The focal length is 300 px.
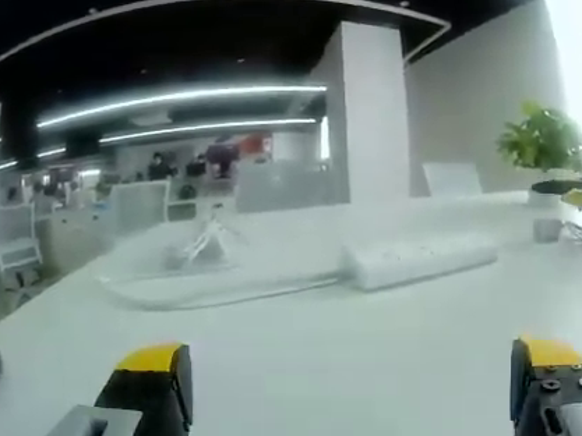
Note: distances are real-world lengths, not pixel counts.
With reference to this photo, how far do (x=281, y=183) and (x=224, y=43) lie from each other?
2.783 m

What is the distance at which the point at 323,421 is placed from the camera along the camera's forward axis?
13.0cm

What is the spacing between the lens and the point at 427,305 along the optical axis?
0.787ft

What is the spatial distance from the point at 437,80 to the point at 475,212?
2.985m

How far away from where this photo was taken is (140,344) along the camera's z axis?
0.682ft

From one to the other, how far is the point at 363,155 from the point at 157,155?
9.886 feet

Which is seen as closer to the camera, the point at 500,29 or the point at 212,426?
the point at 212,426

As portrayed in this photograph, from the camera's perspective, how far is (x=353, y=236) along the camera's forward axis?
20.67 inches

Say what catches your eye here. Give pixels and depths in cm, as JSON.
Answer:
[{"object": "potted plant", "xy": [540, 138], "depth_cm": 67.1}, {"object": "white power strip", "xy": [422, 262], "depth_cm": 30.1}, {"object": "white desk", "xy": [345, 418], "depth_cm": 13.0}]

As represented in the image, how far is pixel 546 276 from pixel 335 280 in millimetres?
250

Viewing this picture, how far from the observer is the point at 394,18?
248.3cm

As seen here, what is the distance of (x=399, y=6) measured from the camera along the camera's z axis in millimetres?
2308

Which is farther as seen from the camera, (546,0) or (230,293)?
(546,0)

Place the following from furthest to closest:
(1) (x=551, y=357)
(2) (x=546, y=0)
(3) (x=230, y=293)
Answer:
(2) (x=546, y=0)
(3) (x=230, y=293)
(1) (x=551, y=357)

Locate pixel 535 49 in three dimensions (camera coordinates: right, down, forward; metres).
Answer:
(1.914, -1.400, 1.490)

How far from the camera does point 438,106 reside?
9.591ft

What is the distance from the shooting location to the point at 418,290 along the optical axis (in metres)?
0.273

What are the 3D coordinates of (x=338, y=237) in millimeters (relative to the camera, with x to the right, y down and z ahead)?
(84, 35, 522)
